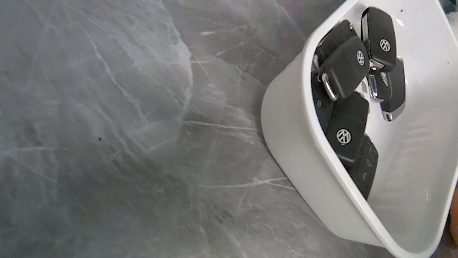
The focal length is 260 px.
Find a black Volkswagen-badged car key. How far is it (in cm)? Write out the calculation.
Location: (343, 67)
Edge pixels: (331, 54), (359, 84)
Span in pixels = sqrt((359 - 331)**2 + (84 - 54)**2) = 41 px
Real span ~ 3.5 cm
Distance = focal length * real span / span in pixels = 260 * 3.5 / 41 = 22.2 cm
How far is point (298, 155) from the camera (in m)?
0.17
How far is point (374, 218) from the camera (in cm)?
15.1
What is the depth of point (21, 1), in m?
0.13
